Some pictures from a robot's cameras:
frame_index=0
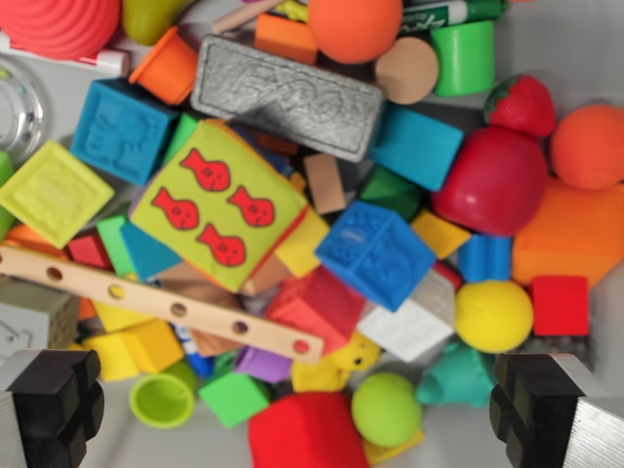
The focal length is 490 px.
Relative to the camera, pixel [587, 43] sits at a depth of 36.7 cm.
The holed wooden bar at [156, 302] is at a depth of 39.5 cm.
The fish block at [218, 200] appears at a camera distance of 29.1 cm.
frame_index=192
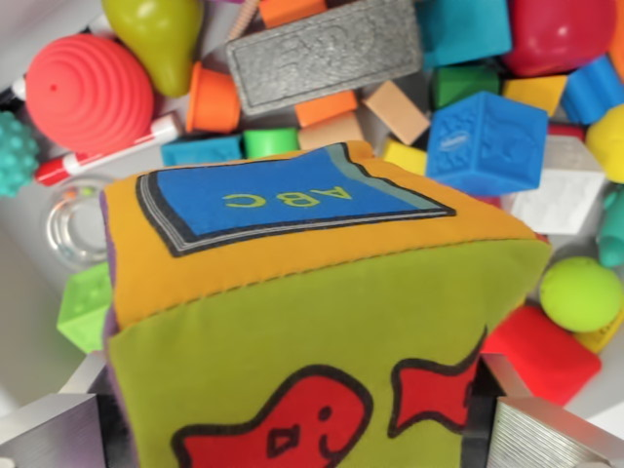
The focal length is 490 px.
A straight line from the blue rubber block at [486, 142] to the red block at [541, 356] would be 17.6 cm long.
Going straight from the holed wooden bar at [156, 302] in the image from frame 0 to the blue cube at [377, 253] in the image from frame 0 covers 18.4 cm.
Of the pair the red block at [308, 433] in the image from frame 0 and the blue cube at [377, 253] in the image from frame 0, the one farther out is the red block.
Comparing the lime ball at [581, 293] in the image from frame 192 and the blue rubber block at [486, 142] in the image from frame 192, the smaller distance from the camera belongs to the blue rubber block.
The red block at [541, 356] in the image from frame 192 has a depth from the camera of 37.9 cm.
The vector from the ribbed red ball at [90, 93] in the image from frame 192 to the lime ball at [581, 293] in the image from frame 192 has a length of 38.2 cm.
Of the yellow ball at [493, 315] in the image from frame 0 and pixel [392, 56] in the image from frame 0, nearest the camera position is pixel [392, 56] in the image from frame 0.
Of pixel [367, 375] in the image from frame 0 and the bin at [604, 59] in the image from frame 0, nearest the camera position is the bin at [604, 59] in the image from frame 0.
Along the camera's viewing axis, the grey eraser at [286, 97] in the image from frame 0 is 32.8 cm out.
